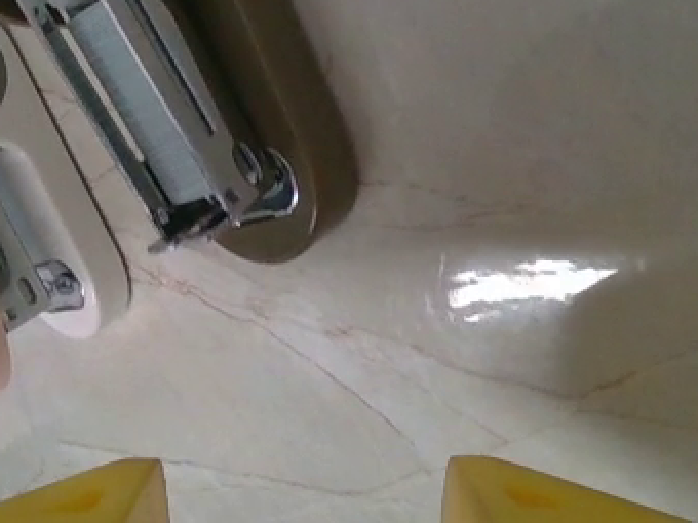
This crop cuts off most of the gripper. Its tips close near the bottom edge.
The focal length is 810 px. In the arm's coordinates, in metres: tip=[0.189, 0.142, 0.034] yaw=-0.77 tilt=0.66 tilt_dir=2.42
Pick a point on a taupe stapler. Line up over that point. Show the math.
Taupe stapler: at (154, 9)
Where the gripper would land: (419, 376)
Gap right in the image ~ -0.027 m
Gap up in the image ~ 0.051 m
Image right, in the arm's axes = (cos(yaw), sin(yaw)) = (cos(-0.77), sin(-0.77)) = (0.718, -0.696)
Image up, in the arm's axes = (-sin(yaw), cos(yaw)) = (0.696, 0.718)
Move = gap right * image right + gap up * image up = -0.027 * (0.718, -0.696) + 0.051 * (0.696, 0.718) = (0.016, 0.055) m
Goal = tip + move = (0.189, 0.142) + (0.016, 0.055) = (0.205, 0.197) m
Distance to move = sqrt(0.016**2 + 0.055**2) = 0.057 m
Already lined up (within 0.02 m)? 0.057 >= 0.02, so no
